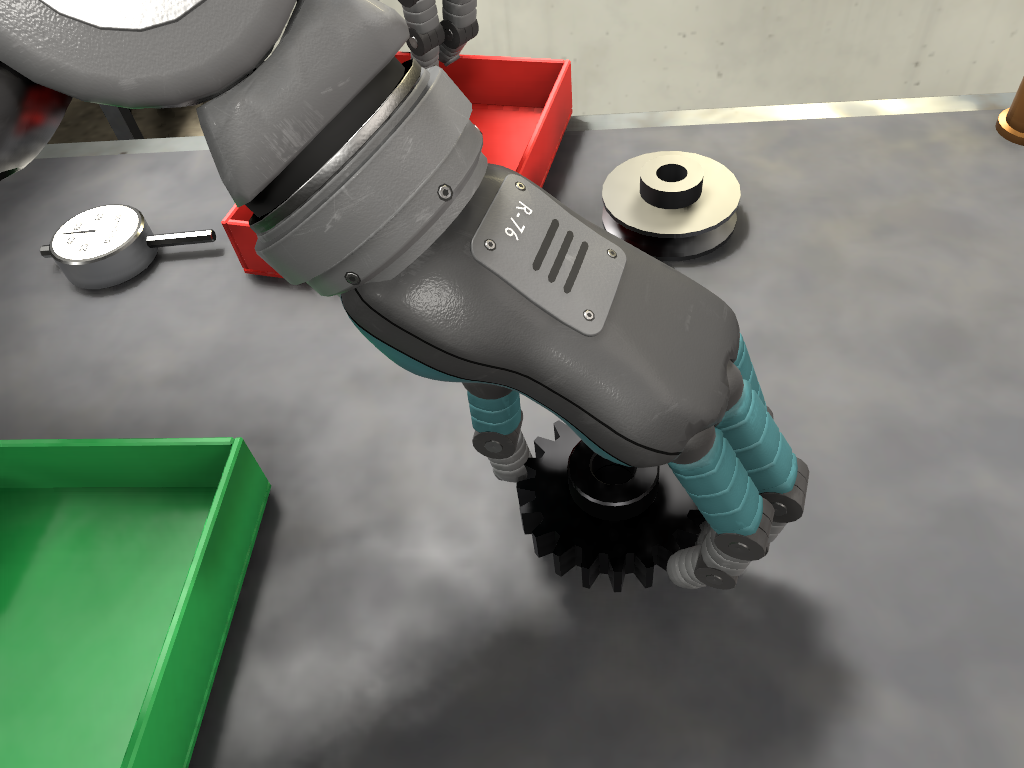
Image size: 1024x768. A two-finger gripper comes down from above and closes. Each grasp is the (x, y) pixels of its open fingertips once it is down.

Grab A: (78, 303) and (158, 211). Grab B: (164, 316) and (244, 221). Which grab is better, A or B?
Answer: A

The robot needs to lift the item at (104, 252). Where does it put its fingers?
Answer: [[74, 303], [154, 211]]

